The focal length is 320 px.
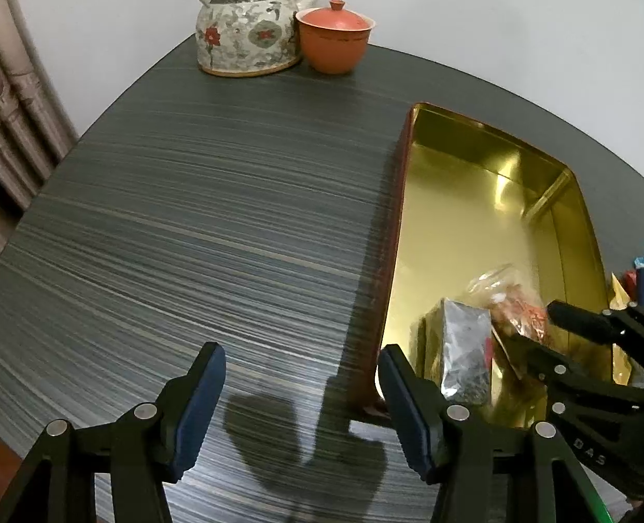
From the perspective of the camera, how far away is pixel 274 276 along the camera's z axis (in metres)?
0.204

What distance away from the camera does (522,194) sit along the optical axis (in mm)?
269

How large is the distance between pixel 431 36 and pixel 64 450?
537 millimetres

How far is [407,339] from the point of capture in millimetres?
191

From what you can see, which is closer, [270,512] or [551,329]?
[270,512]

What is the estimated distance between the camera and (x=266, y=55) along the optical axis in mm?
300

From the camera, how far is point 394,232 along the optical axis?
177 millimetres

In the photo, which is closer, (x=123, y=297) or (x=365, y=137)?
(x=123, y=297)

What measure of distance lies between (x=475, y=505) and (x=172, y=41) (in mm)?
662

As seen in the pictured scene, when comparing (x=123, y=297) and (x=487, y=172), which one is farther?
(x=487, y=172)

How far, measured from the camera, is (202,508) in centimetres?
12.9

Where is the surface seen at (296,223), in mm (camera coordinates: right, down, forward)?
(-18, -27, 225)

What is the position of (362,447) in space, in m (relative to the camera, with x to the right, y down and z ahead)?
(0.024, 0.105, 0.158)

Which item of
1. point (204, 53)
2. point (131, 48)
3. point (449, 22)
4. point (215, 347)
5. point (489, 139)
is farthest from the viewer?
point (131, 48)

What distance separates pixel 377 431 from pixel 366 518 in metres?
0.055

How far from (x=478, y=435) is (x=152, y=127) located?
0.340 meters

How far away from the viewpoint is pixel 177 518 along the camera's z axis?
12.3cm

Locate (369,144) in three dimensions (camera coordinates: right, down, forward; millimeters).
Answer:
(44, -106, 276)

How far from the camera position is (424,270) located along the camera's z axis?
21.6 cm

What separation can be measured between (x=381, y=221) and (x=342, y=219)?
0.097ft

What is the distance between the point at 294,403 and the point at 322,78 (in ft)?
1.106

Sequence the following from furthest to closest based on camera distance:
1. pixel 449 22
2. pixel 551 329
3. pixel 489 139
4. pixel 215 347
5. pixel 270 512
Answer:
pixel 449 22
pixel 489 139
pixel 551 329
pixel 270 512
pixel 215 347

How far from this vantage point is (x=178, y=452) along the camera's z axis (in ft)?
0.204
